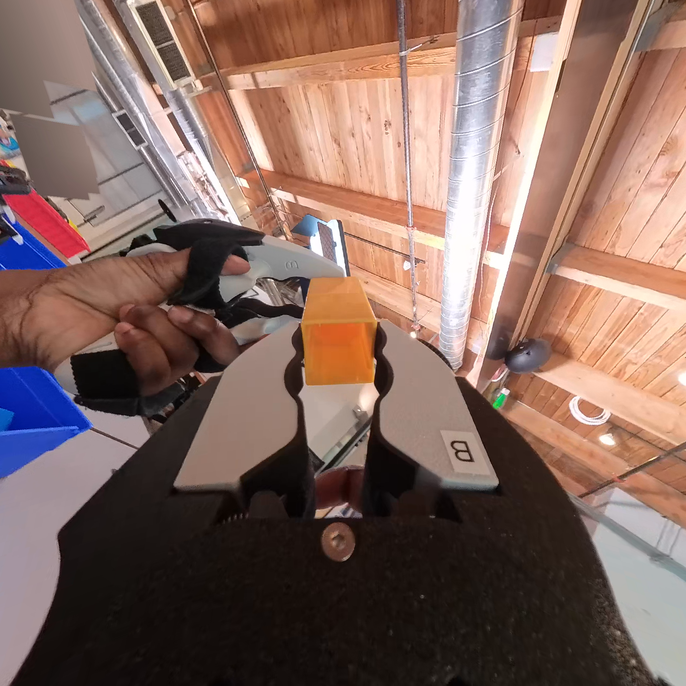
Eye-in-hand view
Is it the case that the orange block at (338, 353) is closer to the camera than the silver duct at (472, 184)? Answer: Yes.
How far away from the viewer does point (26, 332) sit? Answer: 13.6 centimeters.
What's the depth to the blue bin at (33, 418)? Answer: 40.7 centimeters.
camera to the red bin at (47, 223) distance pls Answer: 132.2 centimeters.
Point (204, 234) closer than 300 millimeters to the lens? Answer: Yes.
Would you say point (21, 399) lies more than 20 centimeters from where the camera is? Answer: Yes.
